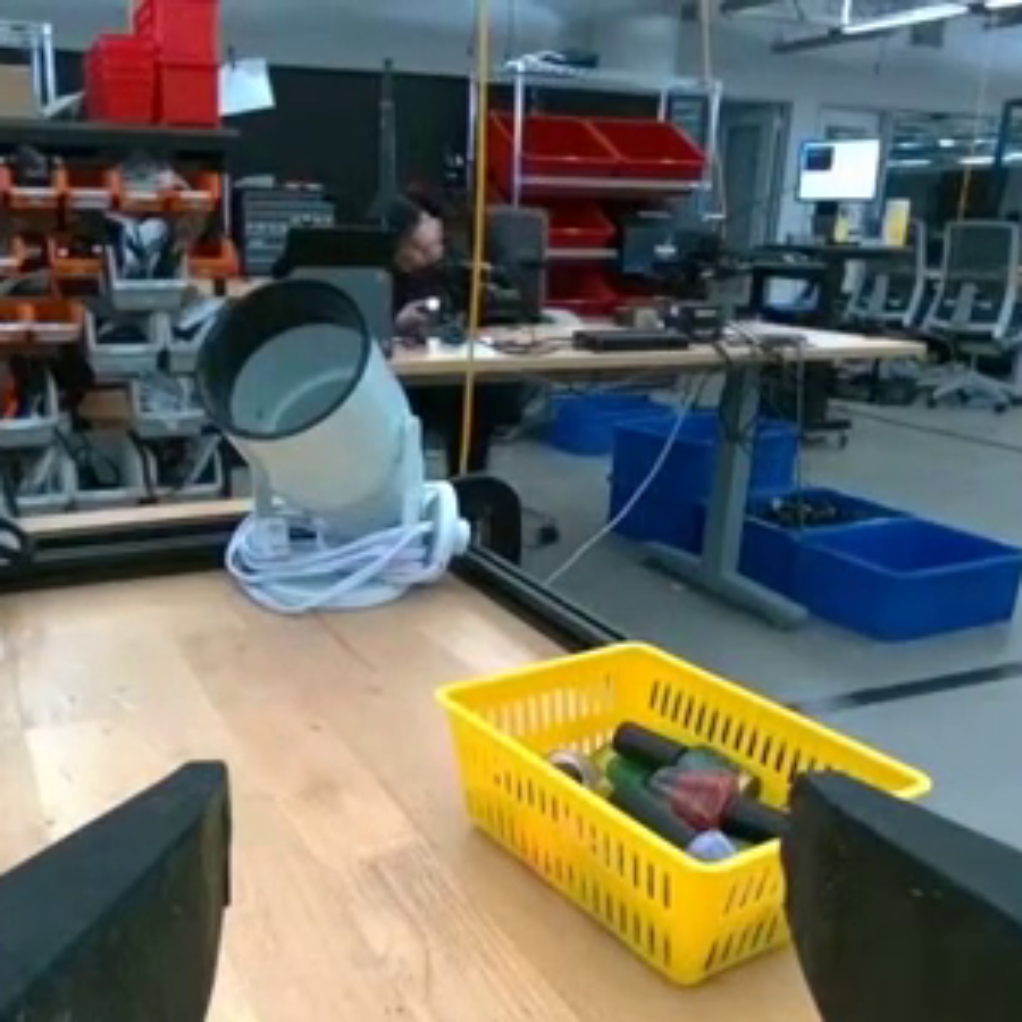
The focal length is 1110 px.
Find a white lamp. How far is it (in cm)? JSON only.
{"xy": [352, 533], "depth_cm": 70.0}
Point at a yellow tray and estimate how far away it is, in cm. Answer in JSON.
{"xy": [700, 914], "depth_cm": 34.3}
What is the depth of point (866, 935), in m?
0.089
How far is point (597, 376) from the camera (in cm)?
242.3
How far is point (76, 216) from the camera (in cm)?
213.8
